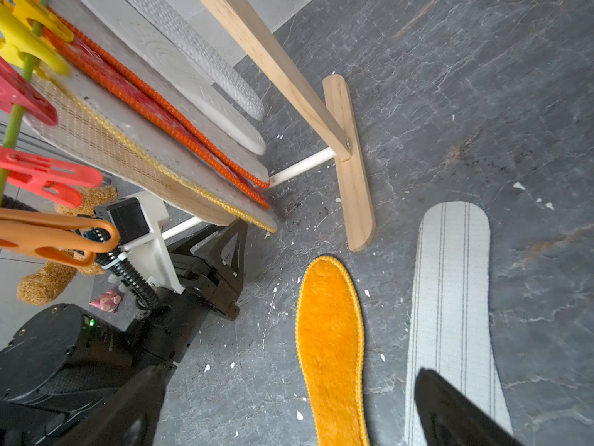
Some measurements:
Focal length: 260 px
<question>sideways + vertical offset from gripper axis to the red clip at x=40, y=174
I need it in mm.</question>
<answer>132 to the left; 53 up</answer>
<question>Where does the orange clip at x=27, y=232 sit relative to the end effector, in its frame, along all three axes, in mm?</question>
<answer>123 to the left; 35 up; 43 forward</answer>
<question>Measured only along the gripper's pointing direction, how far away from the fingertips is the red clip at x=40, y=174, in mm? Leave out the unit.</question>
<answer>69</answer>
